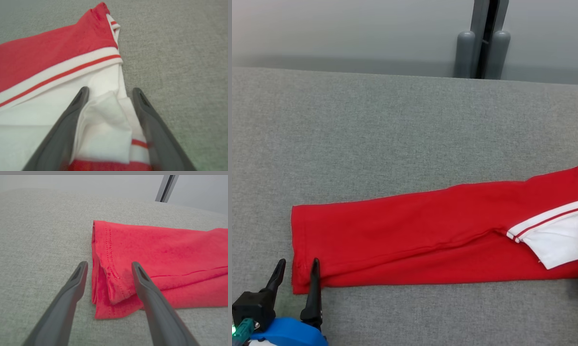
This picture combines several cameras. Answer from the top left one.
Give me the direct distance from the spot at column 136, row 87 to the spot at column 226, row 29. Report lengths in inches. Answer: Around 4 inches.
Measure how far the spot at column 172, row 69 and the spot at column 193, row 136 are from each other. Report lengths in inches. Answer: Around 2 inches.
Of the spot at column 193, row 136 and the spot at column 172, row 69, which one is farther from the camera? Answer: The spot at column 172, row 69.
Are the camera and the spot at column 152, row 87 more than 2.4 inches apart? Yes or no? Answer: Yes.
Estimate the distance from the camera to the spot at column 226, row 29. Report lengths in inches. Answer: Around 4 inches.
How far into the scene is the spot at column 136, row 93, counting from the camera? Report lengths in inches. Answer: Around 4 inches.
